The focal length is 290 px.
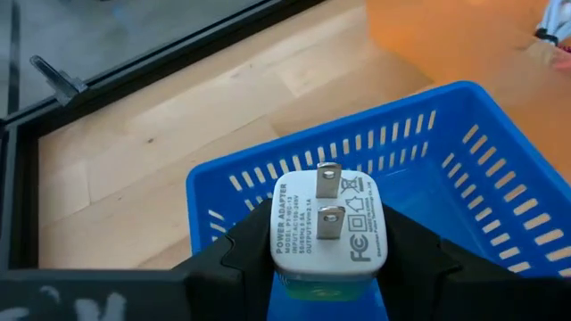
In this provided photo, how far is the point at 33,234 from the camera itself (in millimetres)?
200

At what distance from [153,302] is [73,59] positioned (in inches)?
81.31

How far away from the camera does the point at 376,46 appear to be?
244mm

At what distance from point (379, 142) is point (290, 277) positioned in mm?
102

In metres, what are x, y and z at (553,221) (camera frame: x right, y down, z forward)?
(0.105, 0.023, 0.113)

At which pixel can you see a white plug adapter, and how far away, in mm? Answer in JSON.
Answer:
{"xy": [327, 234], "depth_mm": 75}

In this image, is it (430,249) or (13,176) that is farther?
(13,176)

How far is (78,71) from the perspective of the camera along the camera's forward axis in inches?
59.52

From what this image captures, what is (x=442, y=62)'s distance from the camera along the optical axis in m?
0.203

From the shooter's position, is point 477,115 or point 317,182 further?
point 477,115

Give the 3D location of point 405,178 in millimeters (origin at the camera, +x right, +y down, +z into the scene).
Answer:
(71, 9, 174)

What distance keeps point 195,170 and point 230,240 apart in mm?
70

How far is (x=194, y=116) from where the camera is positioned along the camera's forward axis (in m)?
0.228

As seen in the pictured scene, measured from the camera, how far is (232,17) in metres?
0.263

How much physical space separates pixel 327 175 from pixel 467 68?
172 mm

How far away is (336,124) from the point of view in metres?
0.141

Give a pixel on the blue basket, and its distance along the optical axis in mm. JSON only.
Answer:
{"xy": [464, 178], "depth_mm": 154}

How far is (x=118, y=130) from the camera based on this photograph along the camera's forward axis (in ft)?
0.777

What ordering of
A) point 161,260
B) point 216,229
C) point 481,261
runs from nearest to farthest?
point 481,261, point 216,229, point 161,260
